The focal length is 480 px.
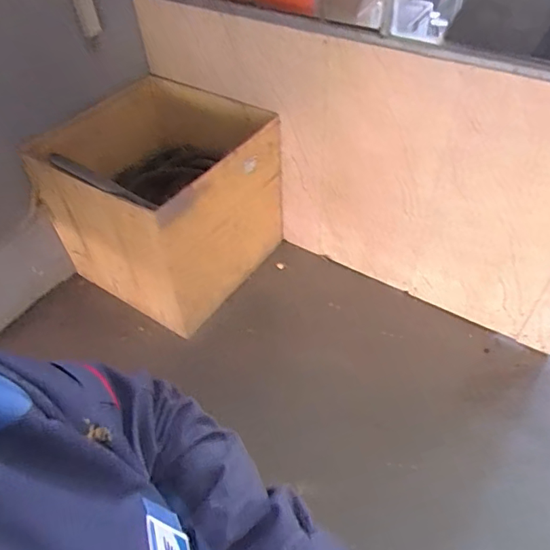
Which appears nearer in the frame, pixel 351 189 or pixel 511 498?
pixel 511 498

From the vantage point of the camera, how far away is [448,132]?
4.441 ft

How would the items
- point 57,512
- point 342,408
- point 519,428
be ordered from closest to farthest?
point 57,512 < point 519,428 < point 342,408

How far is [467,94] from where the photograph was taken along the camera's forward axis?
1236mm

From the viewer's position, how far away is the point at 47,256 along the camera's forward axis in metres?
1.844

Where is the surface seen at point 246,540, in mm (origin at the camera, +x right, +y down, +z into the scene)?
(-21, 191, 344)

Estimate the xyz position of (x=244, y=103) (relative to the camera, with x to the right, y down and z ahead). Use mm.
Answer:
(-114, -633, 1759)

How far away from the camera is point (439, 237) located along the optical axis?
1604 millimetres

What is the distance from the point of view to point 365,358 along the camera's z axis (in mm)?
1753

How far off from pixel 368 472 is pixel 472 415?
382 millimetres

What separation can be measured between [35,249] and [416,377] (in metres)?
1.481

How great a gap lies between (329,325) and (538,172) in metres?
0.885

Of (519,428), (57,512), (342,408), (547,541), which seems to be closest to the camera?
(57,512)

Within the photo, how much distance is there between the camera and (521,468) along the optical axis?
1.396 meters

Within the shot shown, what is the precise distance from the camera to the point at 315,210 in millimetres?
1873

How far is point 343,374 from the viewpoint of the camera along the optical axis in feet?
5.740

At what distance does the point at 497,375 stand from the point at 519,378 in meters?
0.064

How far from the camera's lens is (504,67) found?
116.5 centimetres

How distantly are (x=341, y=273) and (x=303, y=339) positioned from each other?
0.311 metres

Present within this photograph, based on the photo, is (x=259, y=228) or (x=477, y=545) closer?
(x=477, y=545)

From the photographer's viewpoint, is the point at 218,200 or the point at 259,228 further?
the point at 259,228

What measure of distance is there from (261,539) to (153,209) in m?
1.130

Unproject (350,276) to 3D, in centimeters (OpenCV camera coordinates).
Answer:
(30.1, 0.7, 189.3)
